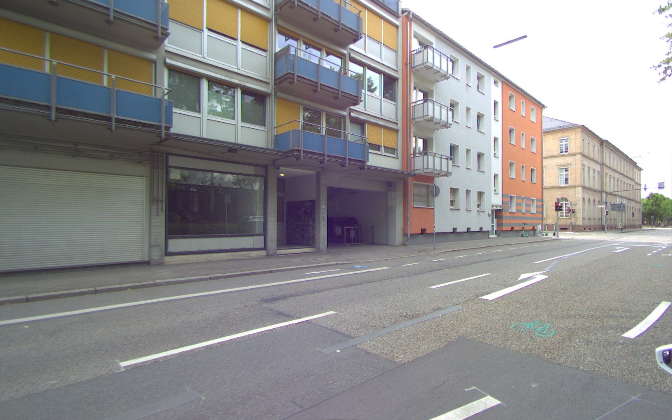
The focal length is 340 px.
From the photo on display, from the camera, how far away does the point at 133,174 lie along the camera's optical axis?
10140 mm

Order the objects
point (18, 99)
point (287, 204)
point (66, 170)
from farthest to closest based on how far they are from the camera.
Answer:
point (287, 204), point (66, 170), point (18, 99)

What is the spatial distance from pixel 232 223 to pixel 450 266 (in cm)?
925

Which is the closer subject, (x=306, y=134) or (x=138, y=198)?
(x=138, y=198)

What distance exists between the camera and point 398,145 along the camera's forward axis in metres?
18.7

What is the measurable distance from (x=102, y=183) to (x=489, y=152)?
25000mm

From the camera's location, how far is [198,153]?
11.4 meters

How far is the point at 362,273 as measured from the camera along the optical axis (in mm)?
9323

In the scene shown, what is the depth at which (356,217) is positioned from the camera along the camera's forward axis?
67.6 feet

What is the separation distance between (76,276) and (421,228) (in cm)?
1635

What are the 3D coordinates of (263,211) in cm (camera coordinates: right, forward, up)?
(-287, 1307, 3)

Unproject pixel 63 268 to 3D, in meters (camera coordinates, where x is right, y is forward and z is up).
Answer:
(-7.18, 8.99, -1.42)

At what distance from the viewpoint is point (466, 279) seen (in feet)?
27.1

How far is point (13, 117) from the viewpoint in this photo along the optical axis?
317 inches

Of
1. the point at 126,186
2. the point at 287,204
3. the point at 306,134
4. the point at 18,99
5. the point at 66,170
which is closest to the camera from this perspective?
the point at 18,99

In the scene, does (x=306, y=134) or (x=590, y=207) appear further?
(x=590, y=207)

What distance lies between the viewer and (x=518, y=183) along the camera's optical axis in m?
30.3

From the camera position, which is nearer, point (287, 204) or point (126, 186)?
point (126, 186)

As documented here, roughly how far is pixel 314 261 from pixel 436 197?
11680mm

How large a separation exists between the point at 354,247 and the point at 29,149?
11674 mm

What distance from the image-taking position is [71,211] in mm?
9160

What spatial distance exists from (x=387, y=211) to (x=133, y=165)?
12.3 meters

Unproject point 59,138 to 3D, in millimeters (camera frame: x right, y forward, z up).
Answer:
(-7268, 8979, 1868)
